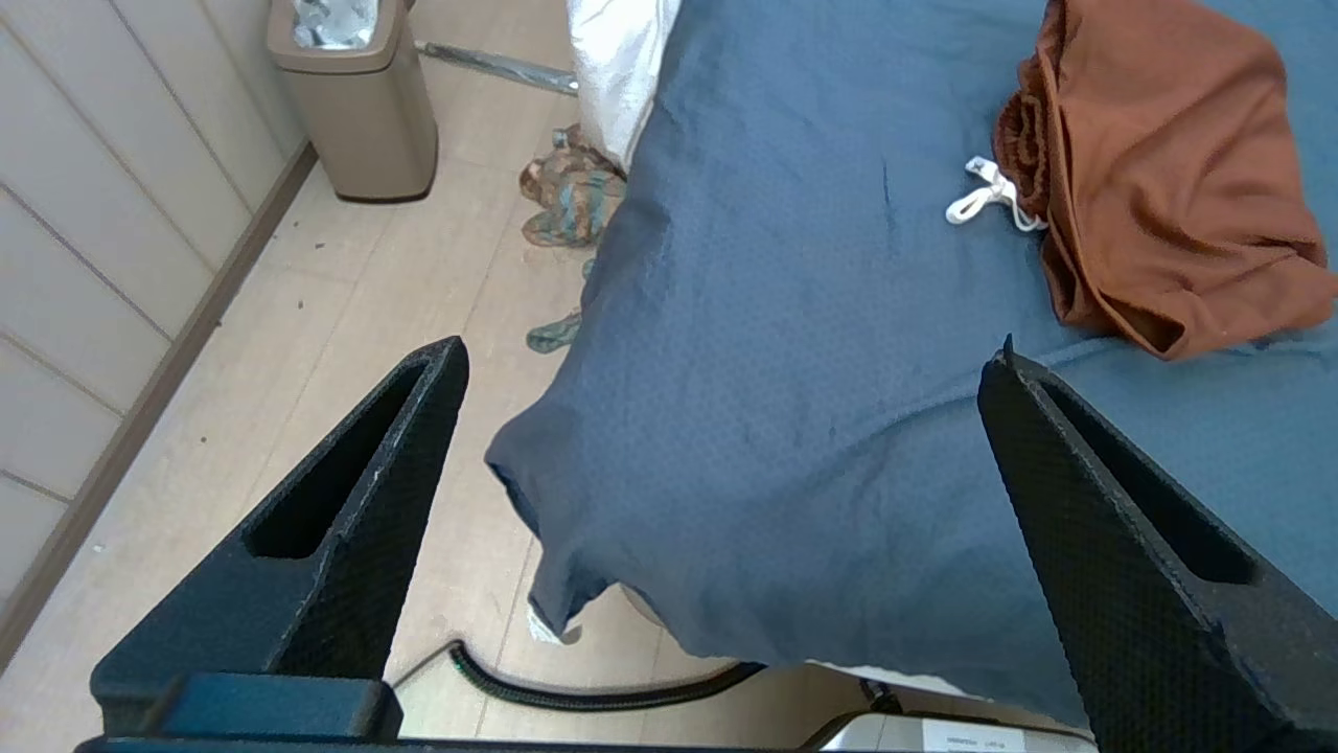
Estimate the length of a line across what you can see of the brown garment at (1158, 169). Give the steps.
Real size ≈ 19.1 cm
Edge pixels: (1020, 204), (1292, 136)
Apparent size = √((1292 − 1020)² + (204 − 136)²) = 280 px
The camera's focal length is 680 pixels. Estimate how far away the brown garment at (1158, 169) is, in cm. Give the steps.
Distance from the camera = focal length × real size / apparent size = 680 × 19.1 / 280 = 46.4 cm
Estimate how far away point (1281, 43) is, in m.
0.585
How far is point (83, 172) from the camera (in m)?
0.623
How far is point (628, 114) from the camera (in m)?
1.036
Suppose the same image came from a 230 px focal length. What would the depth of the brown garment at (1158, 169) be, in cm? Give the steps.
Distance from the camera = focal length × real size / apparent size = 230 × 19.1 / 280 = 15.7 cm
